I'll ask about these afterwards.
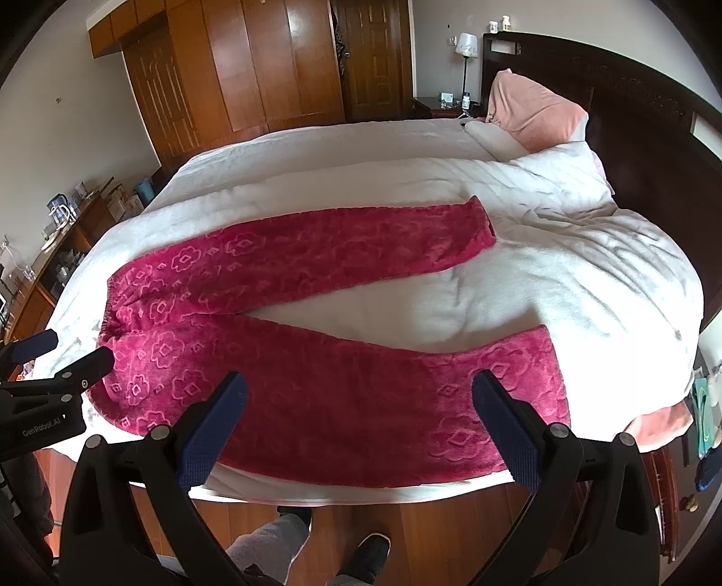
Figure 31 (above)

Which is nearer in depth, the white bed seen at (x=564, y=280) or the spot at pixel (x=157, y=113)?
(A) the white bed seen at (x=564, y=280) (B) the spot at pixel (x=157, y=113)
A
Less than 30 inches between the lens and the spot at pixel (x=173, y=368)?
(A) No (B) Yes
B
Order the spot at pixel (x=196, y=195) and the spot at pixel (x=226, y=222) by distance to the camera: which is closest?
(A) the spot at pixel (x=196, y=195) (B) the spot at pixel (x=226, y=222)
B
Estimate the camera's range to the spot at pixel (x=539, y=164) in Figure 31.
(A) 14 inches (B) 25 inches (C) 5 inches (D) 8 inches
B
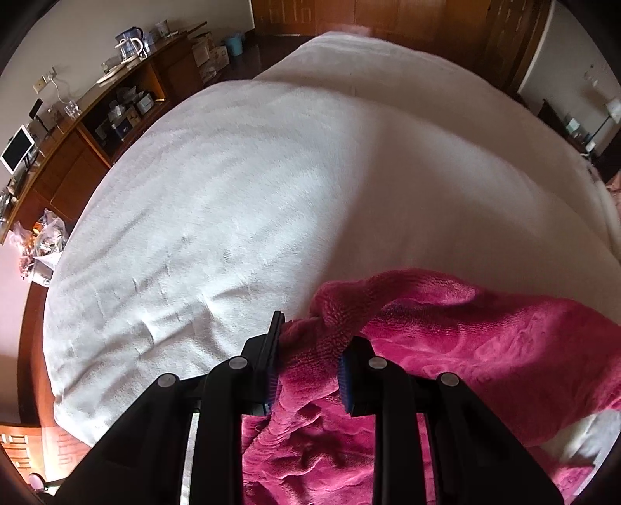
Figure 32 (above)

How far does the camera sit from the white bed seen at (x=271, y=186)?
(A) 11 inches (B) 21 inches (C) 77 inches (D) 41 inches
A
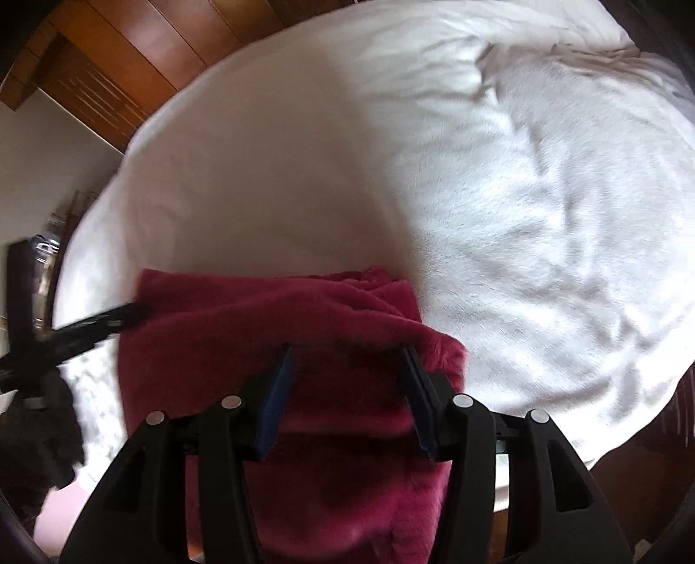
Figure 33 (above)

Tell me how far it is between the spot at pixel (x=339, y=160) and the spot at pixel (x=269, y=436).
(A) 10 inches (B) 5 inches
A
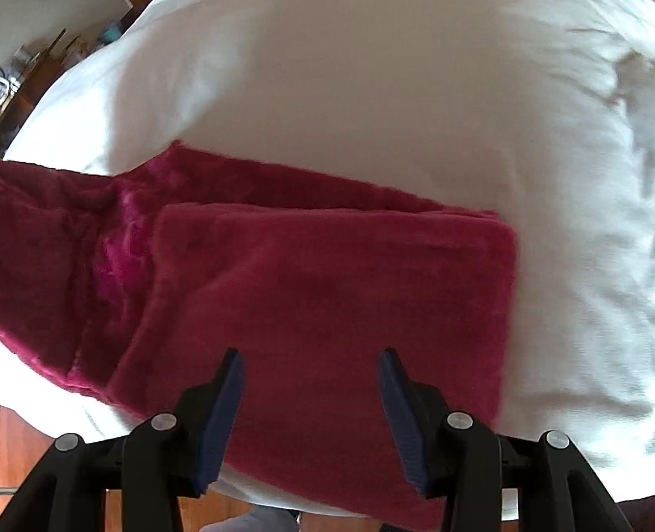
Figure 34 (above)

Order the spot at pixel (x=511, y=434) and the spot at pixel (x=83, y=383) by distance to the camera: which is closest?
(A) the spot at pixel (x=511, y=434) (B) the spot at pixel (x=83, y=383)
A
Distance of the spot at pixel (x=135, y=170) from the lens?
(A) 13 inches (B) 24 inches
A
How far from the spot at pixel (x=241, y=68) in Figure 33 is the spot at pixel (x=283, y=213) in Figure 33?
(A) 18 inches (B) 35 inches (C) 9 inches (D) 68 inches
A
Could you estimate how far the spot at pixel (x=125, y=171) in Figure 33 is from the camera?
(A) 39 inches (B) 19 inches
B
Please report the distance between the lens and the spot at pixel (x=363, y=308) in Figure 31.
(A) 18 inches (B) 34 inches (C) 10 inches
A
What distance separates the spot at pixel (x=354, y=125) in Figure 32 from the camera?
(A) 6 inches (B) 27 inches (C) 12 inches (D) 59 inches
C
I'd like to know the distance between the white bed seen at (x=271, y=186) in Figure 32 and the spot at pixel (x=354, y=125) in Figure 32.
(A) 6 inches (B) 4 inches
A
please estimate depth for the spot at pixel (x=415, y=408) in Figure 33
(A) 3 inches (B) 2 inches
A
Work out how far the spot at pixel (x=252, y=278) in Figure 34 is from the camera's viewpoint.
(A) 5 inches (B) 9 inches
B
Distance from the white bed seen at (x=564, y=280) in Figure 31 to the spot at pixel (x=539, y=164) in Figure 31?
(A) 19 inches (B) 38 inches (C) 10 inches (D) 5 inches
A
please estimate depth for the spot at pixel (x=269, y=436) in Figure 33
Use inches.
3 inches
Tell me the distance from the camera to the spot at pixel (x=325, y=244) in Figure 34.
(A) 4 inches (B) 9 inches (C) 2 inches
B
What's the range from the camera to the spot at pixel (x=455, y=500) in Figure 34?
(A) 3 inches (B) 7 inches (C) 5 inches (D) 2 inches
D
